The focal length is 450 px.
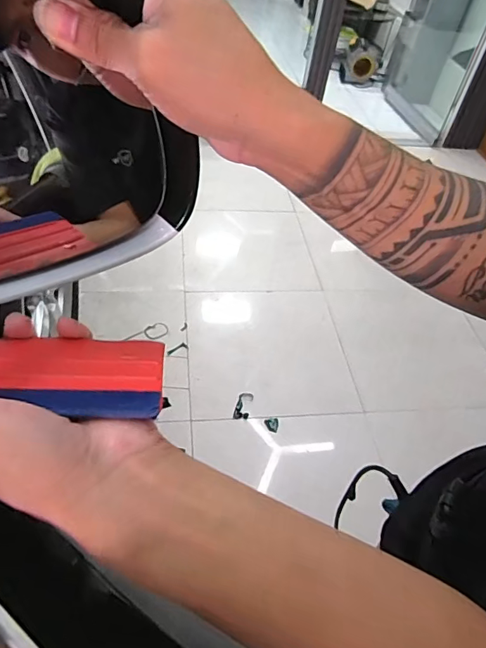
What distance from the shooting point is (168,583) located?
0.183 m

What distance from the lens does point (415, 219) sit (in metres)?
0.238

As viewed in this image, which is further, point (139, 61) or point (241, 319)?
point (241, 319)

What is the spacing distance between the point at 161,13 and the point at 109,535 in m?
0.209

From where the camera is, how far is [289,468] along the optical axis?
4.614ft

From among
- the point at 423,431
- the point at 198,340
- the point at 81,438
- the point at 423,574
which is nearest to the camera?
the point at 81,438

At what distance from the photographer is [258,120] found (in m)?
0.196

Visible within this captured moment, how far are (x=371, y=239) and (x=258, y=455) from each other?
1278 millimetres

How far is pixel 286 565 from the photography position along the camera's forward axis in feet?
0.622

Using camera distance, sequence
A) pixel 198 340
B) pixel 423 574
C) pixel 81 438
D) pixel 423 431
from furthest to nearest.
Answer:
pixel 198 340 → pixel 423 431 → pixel 423 574 → pixel 81 438

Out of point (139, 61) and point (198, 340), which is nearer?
point (139, 61)

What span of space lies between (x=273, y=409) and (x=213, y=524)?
4.437 feet

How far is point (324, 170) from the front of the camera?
0.719 ft

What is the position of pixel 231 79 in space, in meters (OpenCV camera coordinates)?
(-0.005, -0.103, 0.185)

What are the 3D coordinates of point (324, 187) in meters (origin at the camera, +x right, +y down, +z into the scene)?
(0.042, -0.070, 0.231)

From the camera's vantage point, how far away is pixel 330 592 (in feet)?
0.622

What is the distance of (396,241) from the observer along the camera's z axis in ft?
0.811

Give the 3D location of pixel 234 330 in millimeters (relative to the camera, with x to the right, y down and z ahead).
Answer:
(-32, 23, 1732)

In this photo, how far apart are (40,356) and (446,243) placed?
0.222 metres

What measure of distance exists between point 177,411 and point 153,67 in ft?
4.415

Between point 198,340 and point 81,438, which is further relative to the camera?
point 198,340

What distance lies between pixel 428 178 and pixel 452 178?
0.018m

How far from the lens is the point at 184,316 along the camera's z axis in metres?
1.760
